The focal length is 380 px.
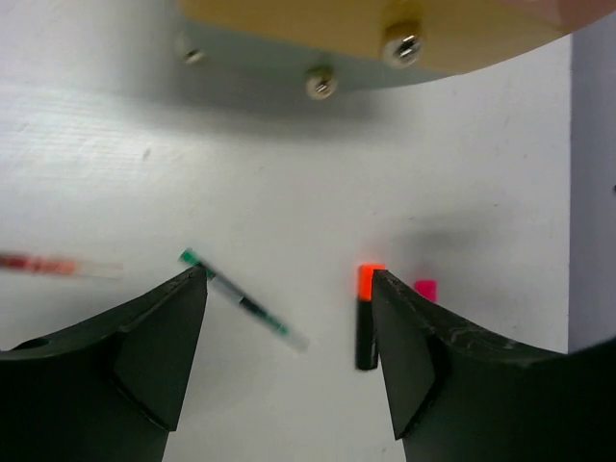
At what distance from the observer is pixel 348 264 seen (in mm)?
366

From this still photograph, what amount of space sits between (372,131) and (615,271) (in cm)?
47.9

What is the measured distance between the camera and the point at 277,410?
335 millimetres

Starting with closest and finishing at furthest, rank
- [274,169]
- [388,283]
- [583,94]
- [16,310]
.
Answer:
[388,283], [16,310], [274,169], [583,94]

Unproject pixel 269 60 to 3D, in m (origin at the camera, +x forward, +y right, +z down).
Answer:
(0.244, -0.021, -0.113)

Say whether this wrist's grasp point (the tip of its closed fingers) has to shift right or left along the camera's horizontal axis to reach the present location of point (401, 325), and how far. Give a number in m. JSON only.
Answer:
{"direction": "right", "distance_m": 0.033}

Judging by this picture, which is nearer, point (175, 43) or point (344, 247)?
point (175, 43)

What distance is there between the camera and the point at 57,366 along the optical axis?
0.06 metres

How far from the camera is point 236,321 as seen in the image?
31.1cm

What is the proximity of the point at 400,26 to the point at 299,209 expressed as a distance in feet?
0.56

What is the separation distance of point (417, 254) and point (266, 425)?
9.07 inches

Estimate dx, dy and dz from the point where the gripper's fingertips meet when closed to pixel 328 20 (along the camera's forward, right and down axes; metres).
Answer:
(0.042, 0.020, -0.126)

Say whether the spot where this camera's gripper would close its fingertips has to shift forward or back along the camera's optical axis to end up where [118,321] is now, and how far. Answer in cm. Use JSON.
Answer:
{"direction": "back", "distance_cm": 6.0}

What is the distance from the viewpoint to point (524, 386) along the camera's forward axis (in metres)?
0.05

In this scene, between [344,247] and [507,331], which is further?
[507,331]

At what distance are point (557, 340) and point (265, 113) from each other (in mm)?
569

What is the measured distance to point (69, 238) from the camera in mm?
249

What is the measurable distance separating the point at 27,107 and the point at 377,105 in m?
0.29

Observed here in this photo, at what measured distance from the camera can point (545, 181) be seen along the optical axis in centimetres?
53.9

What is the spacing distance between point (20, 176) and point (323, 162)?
0.748 ft

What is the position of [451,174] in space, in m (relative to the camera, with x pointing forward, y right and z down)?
(0.435, 0.175, -0.069)

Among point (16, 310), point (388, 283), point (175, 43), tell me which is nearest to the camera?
point (388, 283)

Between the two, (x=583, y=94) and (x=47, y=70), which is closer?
(x=47, y=70)

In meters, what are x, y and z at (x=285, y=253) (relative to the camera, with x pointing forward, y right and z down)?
(0.331, -0.013, 0.017)

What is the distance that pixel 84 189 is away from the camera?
252mm

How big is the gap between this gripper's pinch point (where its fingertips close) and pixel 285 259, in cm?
18.2

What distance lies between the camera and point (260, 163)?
31.4 cm
